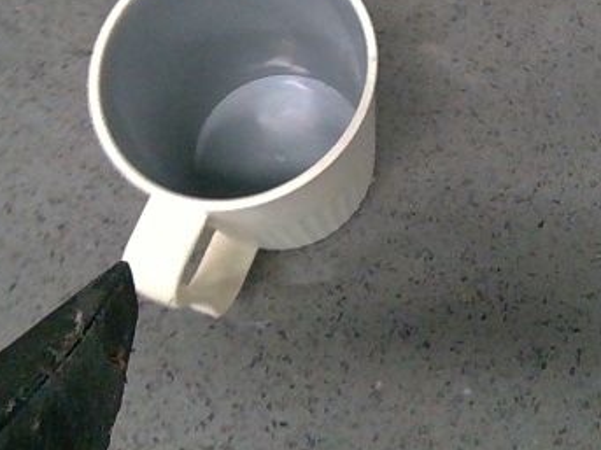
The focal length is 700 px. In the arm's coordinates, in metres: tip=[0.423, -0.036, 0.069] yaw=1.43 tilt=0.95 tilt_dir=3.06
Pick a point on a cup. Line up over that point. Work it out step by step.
Cup: at (232, 91)
Spot straight below the gripper: (406, 375)
Offset right in the picture ≈ -0.073 m
Offset up in the picture ≈ 0.113 m
Picture right, in the arm's axes = (cos(yaw), sin(yaw)) = (cos(1.43), sin(1.43)) = (0.140, 0.990)
Picture up, in the arm's axes = (-sin(yaw), cos(yaw)) = (-0.990, 0.140)
Move = offset right × picture right + offset up × picture up = -0.073 × (0.140, 0.990) + 0.113 × (-0.990, 0.140) = (-0.122, -0.056) m
Goal = tip + move = (0.423, -0.036) + (-0.122, -0.056) = (0.301, -0.092) m
Length of the move = √((-0.122)² + (-0.056)²) = 0.134 m
Lined up to begin with (within 0.02 m)? 0.134 ≥ 0.02, so no
